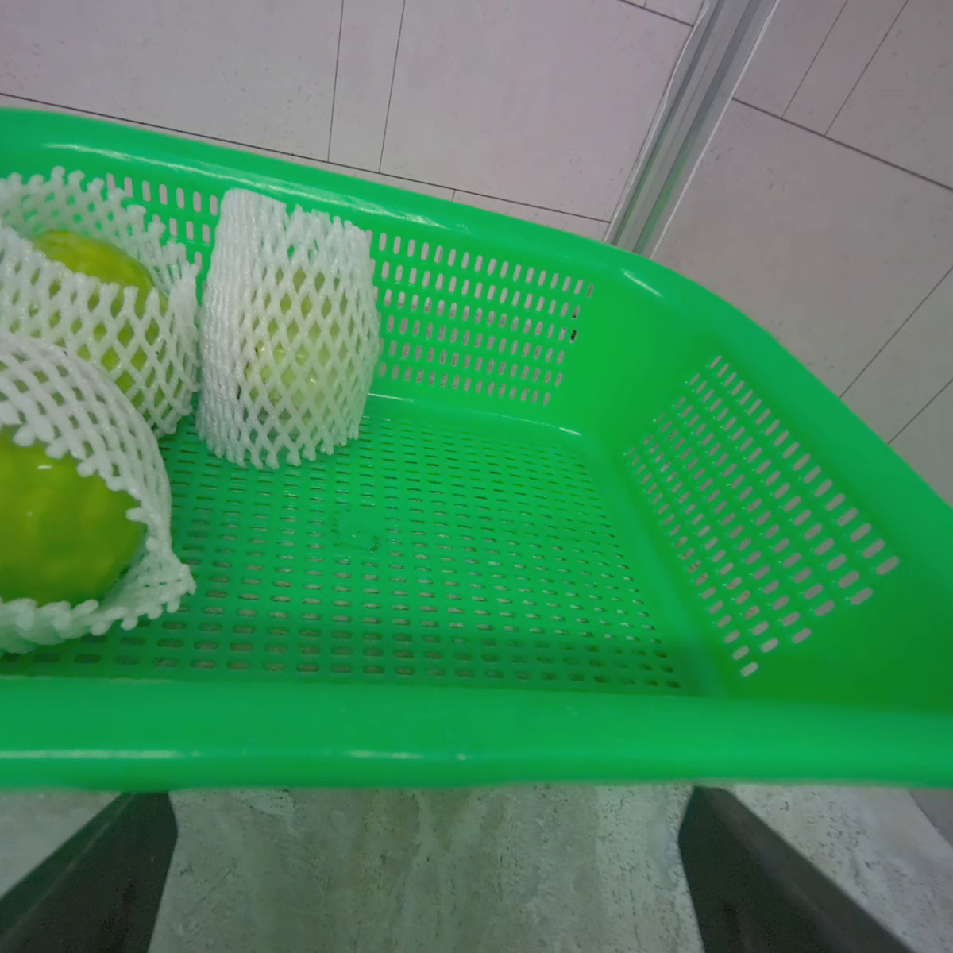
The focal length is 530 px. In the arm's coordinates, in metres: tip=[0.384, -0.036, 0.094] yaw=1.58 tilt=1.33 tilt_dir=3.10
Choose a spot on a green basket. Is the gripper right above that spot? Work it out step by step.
Green basket: at (613, 567)
Going straight down, the gripper lands at: (426, 810)
Error right in the image ≈ 0.103 m
Error up in the image ≈ 0.136 m
Image right, in the arm's axes = (cos(yaw), sin(yaw)) = (cos(1.58), sin(1.58)) = (-0.009, 1.000)
Image up, in the arm's axes = (-sin(yaw), cos(yaw)) = (-1.000, -0.009)
Move = error right * image right + error up * image up = 0.103 * (-0.009, 1.000) + 0.136 * (-1.000, -0.009) = (-0.137, 0.102) m
New position = tip + move = (0.384, -0.036) + (-0.137, 0.102) = (0.247, 0.066) m
Length of the move = sqrt((-0.137)^2 + 0.102^2) = 0.171 m
Lined up (within 0.02 m)? 0.171 >= 0.02, so no
